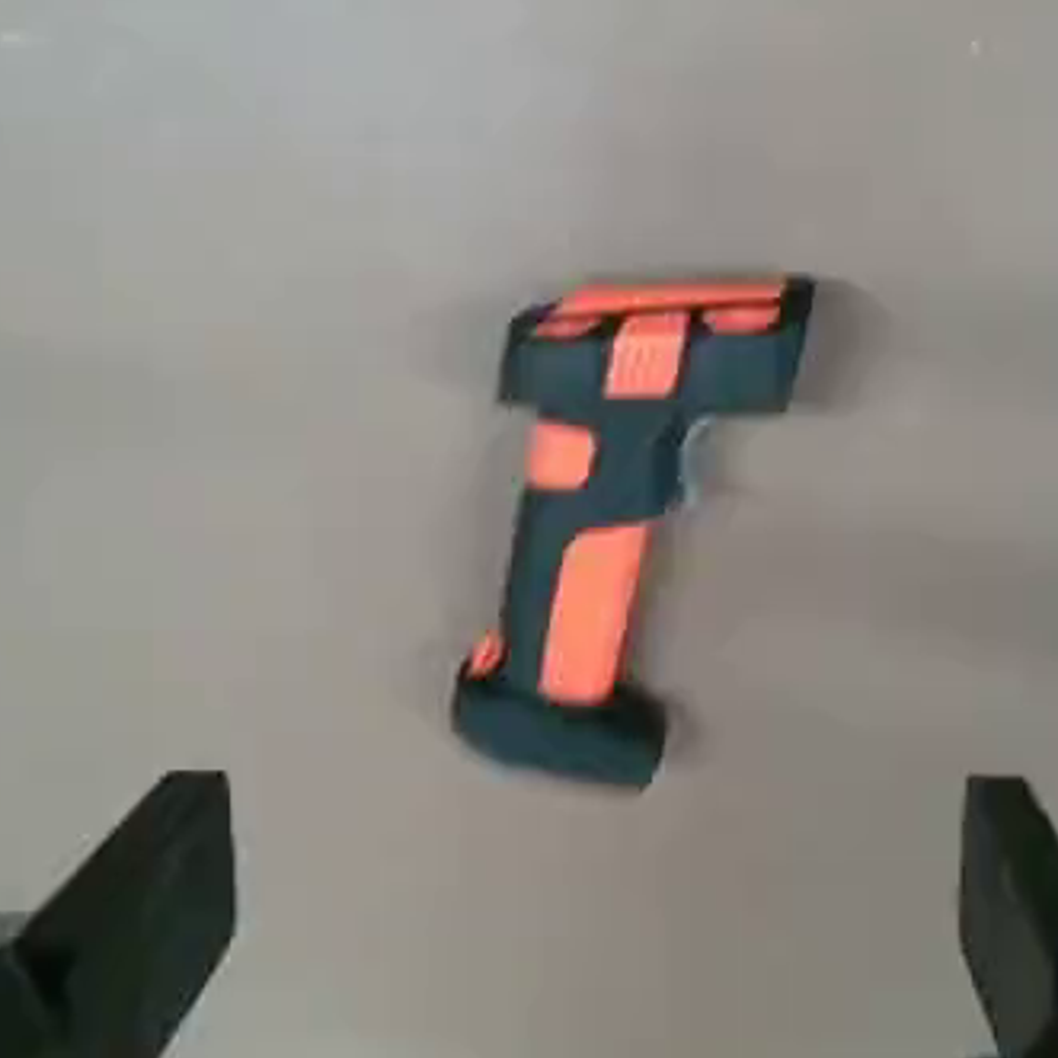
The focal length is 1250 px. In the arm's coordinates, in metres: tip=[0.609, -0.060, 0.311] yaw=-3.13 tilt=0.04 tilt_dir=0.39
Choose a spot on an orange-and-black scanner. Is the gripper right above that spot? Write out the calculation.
Orange-and-black scanner: at (605, 570)
Going straight down, the gripper lands at: (690, 429)
Offset right in the image ≈ -0.030 m
Offset up in the image ≈ -0.052 m
Image right, in the arm's axes = (cos(yaw), sin(yaw)) = (cos(-3.13), sin(-3.13)) = (-1.000, -0.012)
Image up, in the arm's axes = (-sin(yaw), cos(yaw)) = (0.012, -1.000)
Move = offset right * image right + offset up * image up = -0.030 * (-1.000, -0.012) + (-0.052) * (0.012, -1.000) = (0.029, 0.052) m
Target = tip + move = (0.609, -0.060) + (0.029, 0.052) = (0.638, -0.008) m
Length of the move = sqrt(0.029^2 + 0.052^2) = 0.060 m
Lined up (within 0.02 m)? 0.060 >= 0.02, so no
